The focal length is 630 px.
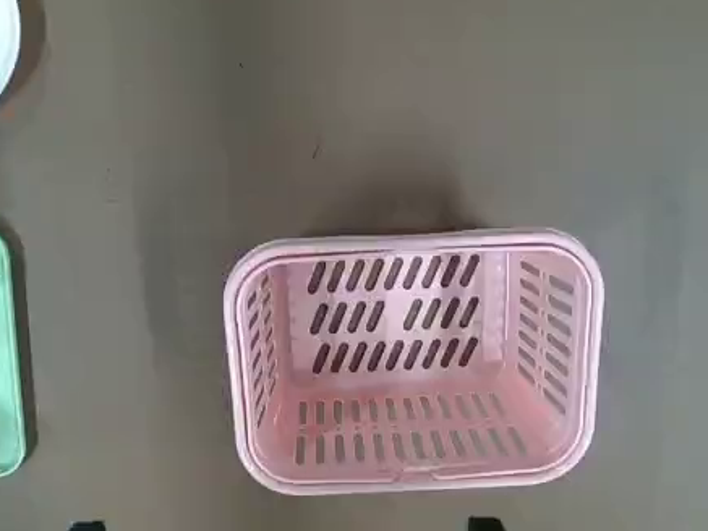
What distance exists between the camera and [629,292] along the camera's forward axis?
24.06 inches

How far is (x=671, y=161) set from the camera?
588mm

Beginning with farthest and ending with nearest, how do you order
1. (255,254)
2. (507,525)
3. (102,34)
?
1. (507,525)
2. (102,34)
3. (255,254)

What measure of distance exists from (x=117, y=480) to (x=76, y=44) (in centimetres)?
42.8

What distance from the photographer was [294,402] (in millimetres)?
596

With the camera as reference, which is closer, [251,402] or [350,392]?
[251,402]

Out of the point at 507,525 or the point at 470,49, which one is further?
the point at 507,525

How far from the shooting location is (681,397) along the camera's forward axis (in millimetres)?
634

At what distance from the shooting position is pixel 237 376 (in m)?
0.454

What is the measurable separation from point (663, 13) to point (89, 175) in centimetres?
52.8

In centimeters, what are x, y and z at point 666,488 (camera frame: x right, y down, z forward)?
(32.7, 23.4, 65.4)

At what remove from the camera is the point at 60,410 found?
619 mm

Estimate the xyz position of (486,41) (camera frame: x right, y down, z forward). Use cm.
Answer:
(11.5, -19.5, 56.3)

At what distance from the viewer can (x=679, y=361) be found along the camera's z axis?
0.627 meters

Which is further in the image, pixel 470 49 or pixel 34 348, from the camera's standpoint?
pixel 34 348

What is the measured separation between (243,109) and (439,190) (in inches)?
7.57

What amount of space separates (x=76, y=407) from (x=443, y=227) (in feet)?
1.336

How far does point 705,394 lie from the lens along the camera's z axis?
2.080 ft

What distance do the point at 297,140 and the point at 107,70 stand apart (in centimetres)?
17.8

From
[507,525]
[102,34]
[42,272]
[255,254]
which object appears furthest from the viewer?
[507,525]

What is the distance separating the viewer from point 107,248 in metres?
0.588

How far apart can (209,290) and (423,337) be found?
0.212m

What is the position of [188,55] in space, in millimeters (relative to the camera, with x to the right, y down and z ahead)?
(-146, -184, 557)
